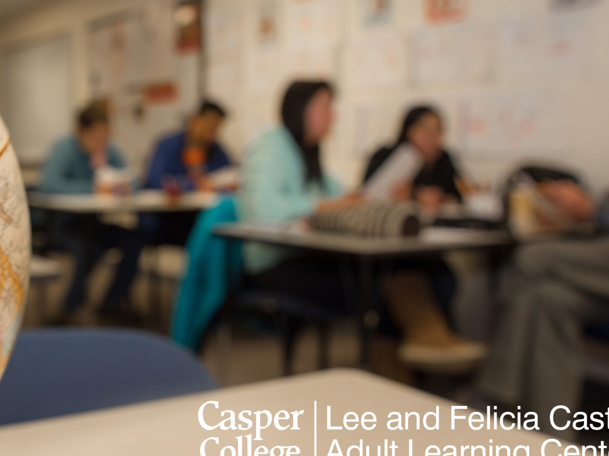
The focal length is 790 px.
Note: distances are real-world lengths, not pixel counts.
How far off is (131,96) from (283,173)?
4557mm

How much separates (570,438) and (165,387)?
6.14ft

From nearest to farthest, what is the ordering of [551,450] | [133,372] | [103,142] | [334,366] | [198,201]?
[551,450]
[133,372]
[334,366]
[198,201]
[103,142]

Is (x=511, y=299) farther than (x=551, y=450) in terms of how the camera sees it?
Yes

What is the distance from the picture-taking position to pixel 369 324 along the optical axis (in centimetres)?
251

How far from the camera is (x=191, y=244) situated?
283 cm

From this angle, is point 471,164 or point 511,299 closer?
point 511,299

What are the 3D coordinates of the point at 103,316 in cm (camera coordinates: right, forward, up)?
(-126, 493, -55)

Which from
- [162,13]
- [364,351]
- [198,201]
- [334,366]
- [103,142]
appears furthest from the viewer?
[162,13]

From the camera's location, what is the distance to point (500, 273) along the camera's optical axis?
12.4 ft

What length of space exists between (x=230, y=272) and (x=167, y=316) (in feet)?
7.54

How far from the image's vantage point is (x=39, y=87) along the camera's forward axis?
8795 millimetres

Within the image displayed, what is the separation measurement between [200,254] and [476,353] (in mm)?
1092

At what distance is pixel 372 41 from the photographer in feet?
15.6

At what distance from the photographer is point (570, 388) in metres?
2.57

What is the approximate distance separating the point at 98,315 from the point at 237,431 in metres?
4.52

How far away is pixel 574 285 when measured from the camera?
2.61 meters

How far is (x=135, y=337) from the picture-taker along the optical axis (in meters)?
1.06

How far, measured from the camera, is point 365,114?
484 cm

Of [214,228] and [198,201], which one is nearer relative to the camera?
[214,228]

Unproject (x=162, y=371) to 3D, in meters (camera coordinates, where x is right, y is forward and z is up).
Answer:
(-0.18, 1.01, -0.18)

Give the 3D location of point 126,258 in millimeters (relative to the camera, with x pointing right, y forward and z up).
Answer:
(-1118, 4917, -195)

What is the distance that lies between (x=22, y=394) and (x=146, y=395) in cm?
15
